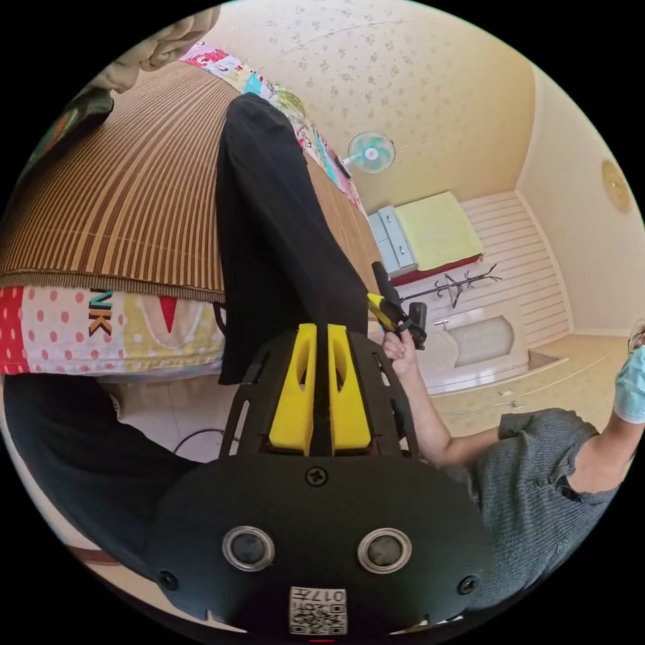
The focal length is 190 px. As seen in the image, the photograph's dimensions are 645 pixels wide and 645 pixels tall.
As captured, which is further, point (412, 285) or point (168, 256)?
point (412, 285)

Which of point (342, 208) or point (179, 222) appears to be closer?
point (179, 222)

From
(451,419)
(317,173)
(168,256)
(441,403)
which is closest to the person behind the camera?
(168,256)

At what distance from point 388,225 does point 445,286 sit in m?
1.441

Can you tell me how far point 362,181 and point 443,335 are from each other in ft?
9.630

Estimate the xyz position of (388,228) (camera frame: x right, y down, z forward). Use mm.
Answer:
(1068, -1695, 2814)

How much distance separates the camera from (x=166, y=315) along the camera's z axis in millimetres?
215

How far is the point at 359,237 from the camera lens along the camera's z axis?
1.276 meters

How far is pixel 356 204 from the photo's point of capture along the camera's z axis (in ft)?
5.218

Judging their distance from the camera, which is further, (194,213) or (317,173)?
(317,173)

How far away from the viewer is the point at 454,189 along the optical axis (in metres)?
2.315

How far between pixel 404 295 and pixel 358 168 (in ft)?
7.706

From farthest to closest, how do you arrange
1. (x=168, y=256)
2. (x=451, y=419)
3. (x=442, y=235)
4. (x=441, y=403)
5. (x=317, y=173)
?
(x=442, y=235) > (x=441, y=403) > (x=451, y=419) > (x=317, y=173) > (x=168, y=256)

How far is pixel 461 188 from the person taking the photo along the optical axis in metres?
2.261

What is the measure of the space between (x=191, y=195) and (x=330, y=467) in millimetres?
445

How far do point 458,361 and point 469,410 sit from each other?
72.20 inches

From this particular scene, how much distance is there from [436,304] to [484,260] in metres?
1.264

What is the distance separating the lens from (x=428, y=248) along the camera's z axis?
8.796ft

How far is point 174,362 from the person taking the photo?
9.56 inches

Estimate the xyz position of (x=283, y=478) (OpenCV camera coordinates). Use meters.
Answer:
(-0.012, 0.045, 0.046)

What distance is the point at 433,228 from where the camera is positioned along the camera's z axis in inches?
102.75

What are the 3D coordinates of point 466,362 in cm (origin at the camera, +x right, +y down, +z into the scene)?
(262.3, 59.9, 288.0)

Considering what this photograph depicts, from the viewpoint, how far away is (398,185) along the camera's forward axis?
235.9cm
